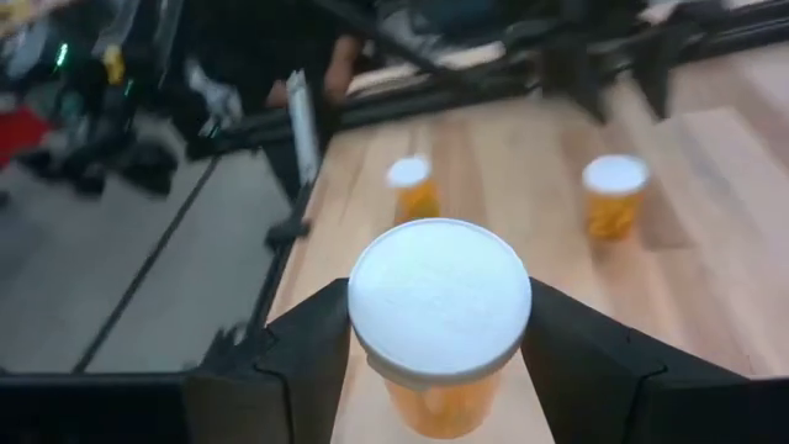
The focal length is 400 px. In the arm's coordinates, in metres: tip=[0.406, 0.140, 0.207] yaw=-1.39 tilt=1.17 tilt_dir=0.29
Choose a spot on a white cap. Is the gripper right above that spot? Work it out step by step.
White cap: at (440, 310)
Where the gripper would land: (435, 294)
Offset right in the picture: about 0.003 m
Offset up in the picture: about -0.014 m
Picture right, in the arm's axes = (cos(yaw), sin(yaw)) = (cos(-1.39), sin(-1.39)) = (0.180, -0.984)
Picture up, in the arm's axes = (-sin(yaw), cos(yaw)) = (0.984, 0.180)
Move = offset right * picture right + offset up * picture up = 0.003 * (0.180, -0.984) + (-0.014) * (0.984, 0.180) = (-0.013, -0.005) m
Target = tip + move = (0.406, 0.140) + (-0.013, -0.005) = (0.393, 0.135) m
Distance to move = sqrt((-0.013)^2 + (-0.005)^2) = 0.014 m
Lined up (within 0.02 m)? 0.014 < 0.02, so yes
